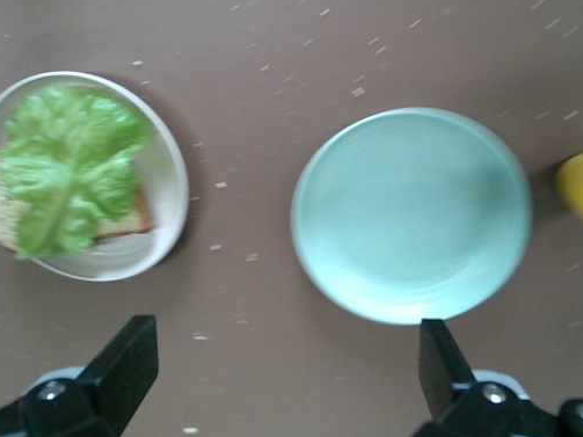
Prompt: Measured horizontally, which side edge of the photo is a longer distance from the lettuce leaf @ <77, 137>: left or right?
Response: Right

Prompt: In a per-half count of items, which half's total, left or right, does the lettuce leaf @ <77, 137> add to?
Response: Left

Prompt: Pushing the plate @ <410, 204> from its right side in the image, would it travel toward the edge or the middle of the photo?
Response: The middle

